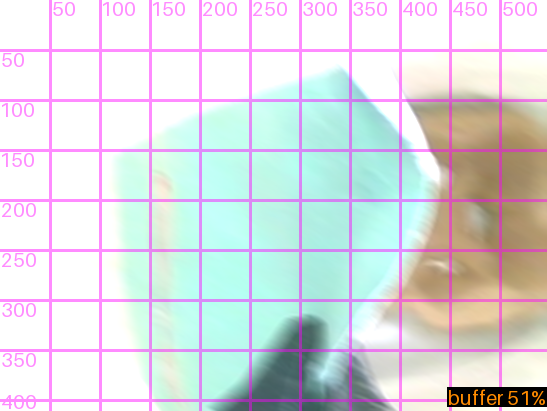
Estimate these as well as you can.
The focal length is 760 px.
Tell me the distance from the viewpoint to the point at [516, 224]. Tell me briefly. In camera coordinates, the point at [516, 224] has a depth of 35.7 cm.
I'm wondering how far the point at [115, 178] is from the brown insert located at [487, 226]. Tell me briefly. The brown insert located at [487, 226] and the point at [115, 178] are 17.6 cm apart.
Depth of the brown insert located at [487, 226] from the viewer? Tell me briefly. Along the camera's viewing axis, the brown insert located at [487, 226] is 36.2 cm out.
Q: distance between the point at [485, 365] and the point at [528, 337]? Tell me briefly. The straight-line distance between the point at [485, 365] and the point at [528, 337] is 2.4 cm.
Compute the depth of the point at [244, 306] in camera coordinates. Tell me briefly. The point at [244, 306] has a depth from the camera of 17.5 cm.
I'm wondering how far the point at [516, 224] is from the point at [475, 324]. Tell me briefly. Measured point to point, the point at [475, 324] and the point at [516, 224] are 5.2 cm apart.
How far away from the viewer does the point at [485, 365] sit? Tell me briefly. Along the camera's viewing axis, the point at [485, 365] is 35.6 cm out.
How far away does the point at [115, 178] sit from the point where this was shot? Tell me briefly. The estimated depth of the point at [115, 178] from the camera is 35.2 cm.
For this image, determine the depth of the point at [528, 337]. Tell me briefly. In this image, the depth of the point at [528, 337] is roughly 35.1 cm.
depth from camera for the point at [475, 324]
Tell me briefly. The distance between the lens and the point at [475, 324] is 35.2 cm.
